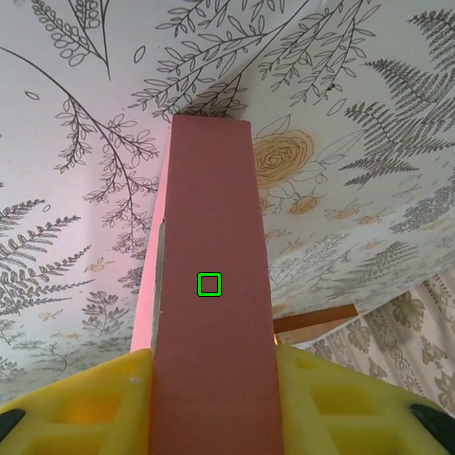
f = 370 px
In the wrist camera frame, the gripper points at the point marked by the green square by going up.
